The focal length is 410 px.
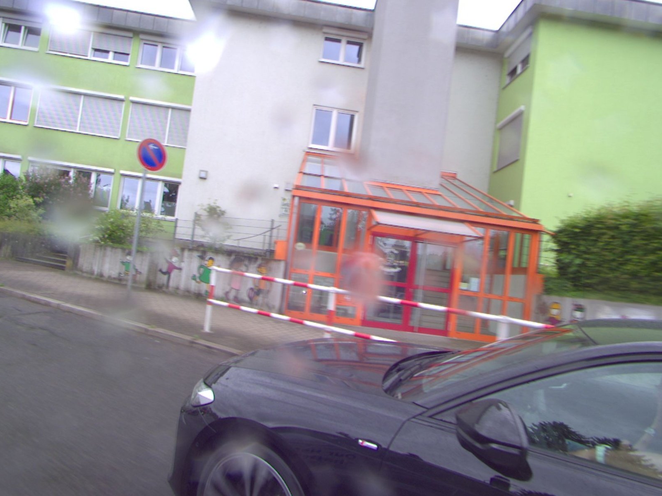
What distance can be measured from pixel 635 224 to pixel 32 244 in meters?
16.8

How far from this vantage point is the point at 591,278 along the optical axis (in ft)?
29.6

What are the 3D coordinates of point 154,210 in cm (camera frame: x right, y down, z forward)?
(-792, -163, 1821)

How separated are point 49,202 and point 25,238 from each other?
2762 millimetres

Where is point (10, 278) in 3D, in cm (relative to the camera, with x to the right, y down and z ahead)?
(-755, 69, 948)

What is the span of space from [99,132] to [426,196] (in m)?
15.1

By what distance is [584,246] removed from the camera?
9.32 metres

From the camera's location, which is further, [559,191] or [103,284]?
[559,191]

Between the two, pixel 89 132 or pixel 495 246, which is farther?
pixel 89 132

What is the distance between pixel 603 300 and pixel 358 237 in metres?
6.05

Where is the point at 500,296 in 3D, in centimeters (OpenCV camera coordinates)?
(407, 112, 986)

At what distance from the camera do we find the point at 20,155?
58.7 ft

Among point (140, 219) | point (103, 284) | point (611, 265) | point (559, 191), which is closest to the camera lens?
point (611, 265)

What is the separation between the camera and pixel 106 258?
11.2 m

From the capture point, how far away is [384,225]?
872 cm

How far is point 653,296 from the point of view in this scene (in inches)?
261

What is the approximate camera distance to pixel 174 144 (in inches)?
725

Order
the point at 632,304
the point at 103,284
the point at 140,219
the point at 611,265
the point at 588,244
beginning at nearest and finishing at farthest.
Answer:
the point at 632,304
the point at 611,265
the point at 588,244
the point at 103,284
the point at 140,219

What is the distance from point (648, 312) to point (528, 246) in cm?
503

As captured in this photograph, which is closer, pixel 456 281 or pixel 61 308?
pixel 61 308

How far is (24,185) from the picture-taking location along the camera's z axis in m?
15.6

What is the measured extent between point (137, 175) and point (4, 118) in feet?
33.0

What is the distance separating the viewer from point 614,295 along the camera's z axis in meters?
7.41
